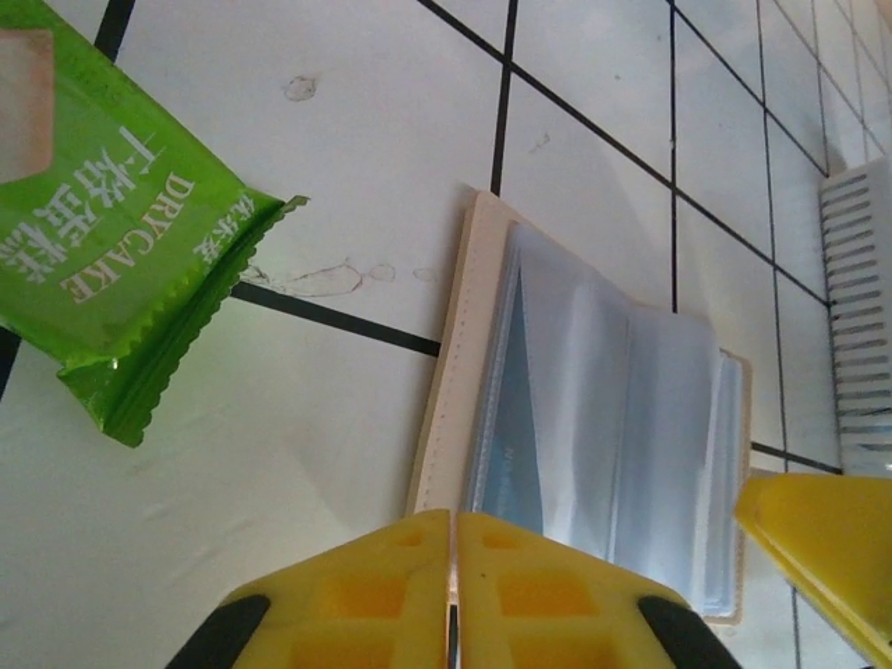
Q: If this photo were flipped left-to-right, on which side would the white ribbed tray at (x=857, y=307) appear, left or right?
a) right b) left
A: b)
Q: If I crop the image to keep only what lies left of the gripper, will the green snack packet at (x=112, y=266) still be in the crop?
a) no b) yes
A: b)
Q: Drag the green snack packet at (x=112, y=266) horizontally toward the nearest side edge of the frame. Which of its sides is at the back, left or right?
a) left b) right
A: b)
